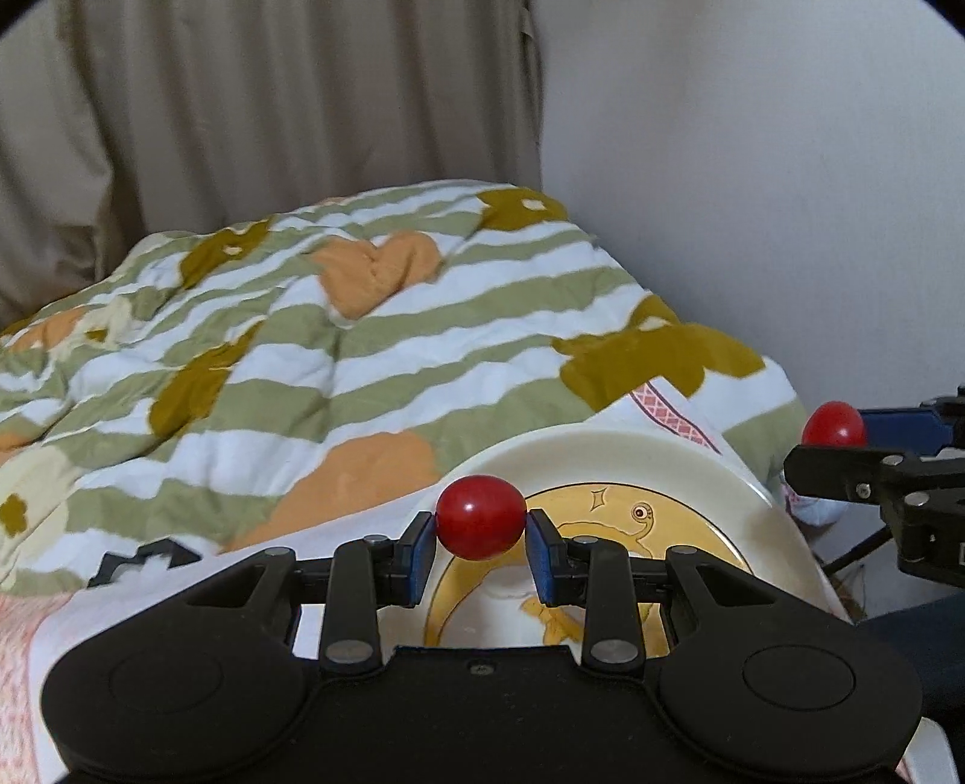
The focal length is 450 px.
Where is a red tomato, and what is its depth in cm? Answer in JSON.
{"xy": [480, 512], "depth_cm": 14.2}
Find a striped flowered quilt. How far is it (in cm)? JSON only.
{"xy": [272, 377], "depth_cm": 50.6}
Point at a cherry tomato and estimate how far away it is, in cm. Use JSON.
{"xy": [836, 423], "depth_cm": 12.5}
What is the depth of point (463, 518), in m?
0.142
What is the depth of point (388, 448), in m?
0.443
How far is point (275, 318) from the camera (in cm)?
57.8
